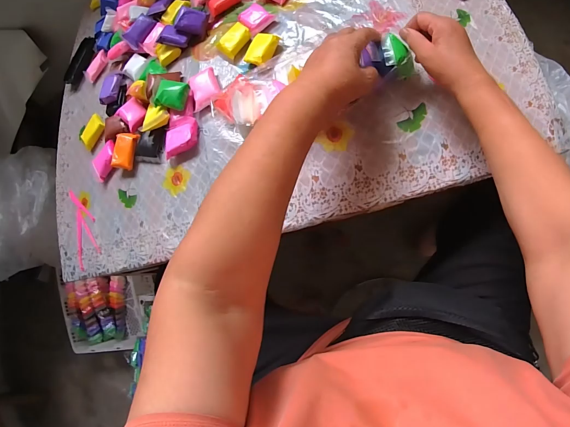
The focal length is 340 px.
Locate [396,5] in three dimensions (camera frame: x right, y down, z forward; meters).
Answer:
(0.160, -0.336, 0.445)

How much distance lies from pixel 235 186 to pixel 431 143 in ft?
0.899

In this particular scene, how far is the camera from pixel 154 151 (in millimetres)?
514

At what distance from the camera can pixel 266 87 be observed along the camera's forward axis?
424mm

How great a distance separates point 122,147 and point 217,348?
1.386 ft

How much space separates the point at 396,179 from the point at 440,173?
5.8cm

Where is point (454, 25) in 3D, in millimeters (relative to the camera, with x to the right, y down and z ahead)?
(180, -213, 301)

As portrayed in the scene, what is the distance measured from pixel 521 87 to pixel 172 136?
53.7 cm

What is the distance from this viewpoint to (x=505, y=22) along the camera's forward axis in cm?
39.2

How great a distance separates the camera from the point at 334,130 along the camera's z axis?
443 millimetres

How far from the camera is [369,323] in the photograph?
388 millimetres

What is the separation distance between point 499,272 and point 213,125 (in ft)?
1.579

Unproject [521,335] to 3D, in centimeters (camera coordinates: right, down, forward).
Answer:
(27.7, 16.4, 32.3)

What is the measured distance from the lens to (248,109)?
1.379ft

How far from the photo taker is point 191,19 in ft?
1.685

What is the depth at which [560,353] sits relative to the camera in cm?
17.1

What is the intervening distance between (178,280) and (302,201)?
23.6cm

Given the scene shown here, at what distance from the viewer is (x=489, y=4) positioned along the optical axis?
40.3 centimetres
